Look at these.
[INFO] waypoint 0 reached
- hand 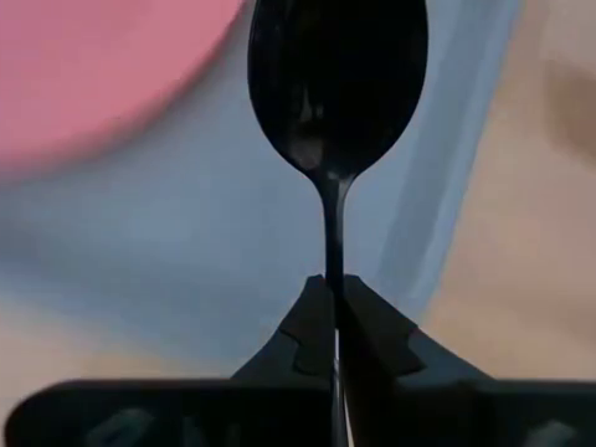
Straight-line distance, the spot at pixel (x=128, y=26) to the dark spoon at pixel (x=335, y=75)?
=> 5.1 inches
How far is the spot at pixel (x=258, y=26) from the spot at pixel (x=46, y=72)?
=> 5.1 inches
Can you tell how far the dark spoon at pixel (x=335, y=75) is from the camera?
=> 3.7 inches
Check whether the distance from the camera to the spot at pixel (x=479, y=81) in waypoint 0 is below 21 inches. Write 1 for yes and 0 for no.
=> 1
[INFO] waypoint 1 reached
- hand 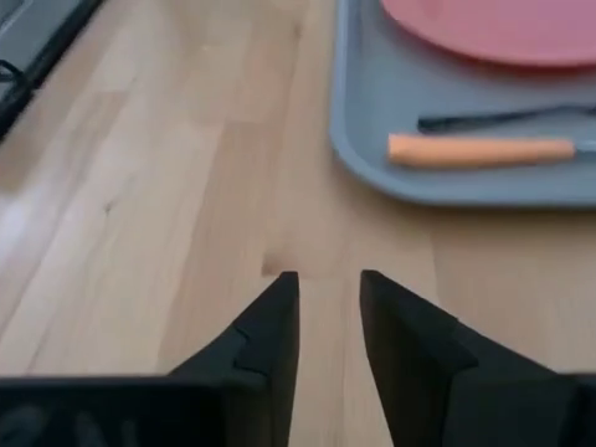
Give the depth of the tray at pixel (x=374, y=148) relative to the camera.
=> 11.0 inches
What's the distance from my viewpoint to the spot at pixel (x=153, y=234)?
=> 10.4 inches
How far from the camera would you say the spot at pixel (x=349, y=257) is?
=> 9.3 inches
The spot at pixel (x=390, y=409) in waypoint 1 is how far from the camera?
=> 3.3 inches
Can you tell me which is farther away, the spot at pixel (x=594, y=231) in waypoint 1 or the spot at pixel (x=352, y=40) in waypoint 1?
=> The spot at pixel (x=352, y=40) in waypoint 1
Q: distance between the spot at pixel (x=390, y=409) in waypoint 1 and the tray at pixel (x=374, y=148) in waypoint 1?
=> 8.6 inches
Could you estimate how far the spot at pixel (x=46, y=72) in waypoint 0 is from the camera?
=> 6.7 inches
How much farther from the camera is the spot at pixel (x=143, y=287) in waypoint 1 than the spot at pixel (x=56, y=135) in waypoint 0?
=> 3.0 inches
